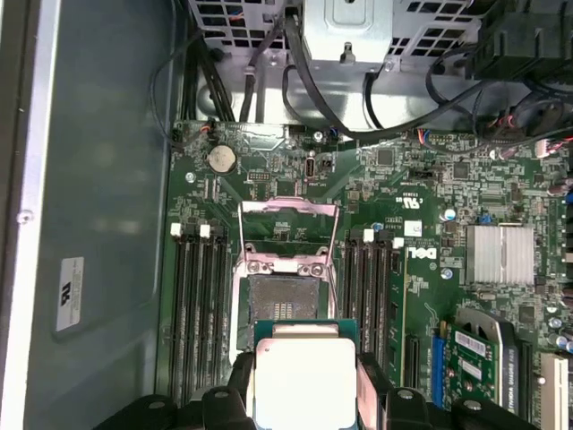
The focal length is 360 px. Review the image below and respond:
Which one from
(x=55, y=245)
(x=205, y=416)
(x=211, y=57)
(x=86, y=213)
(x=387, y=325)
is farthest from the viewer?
(x=211, y=57)

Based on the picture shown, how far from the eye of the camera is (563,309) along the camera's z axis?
0.864 ft

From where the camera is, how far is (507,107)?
0.846 feet

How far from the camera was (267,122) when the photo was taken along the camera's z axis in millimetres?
285

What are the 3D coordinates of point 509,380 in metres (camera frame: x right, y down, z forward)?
(0.123, 0.088, 0.192)

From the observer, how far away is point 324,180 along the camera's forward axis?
0.27 m

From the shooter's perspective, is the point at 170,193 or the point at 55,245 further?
the point at 170,193

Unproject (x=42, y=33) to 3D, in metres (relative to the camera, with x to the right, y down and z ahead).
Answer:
(-0.081, -0.062, 0.118)

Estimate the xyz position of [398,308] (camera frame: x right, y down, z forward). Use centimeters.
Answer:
(7.6, 6.0, 23.8)

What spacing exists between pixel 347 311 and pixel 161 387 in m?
0.15

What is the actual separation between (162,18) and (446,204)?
245 millimetres

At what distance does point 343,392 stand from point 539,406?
0.20m

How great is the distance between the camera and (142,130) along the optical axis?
0.733 ft

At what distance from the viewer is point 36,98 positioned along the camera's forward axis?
0.382 ft

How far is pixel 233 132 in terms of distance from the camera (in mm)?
271

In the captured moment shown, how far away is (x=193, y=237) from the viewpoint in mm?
254

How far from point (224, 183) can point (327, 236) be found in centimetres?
8.7

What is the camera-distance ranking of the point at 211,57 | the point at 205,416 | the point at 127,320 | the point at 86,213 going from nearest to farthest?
the point at 205,416
the point at 86,213
the point at 127,320
the point at 211,57

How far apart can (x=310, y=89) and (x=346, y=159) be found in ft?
0.24

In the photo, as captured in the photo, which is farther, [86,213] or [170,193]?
[170,193]

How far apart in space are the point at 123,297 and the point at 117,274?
0.66 inches

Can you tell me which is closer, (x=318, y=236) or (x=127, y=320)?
(x=127, y=320)

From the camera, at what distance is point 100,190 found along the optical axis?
17.6 cm
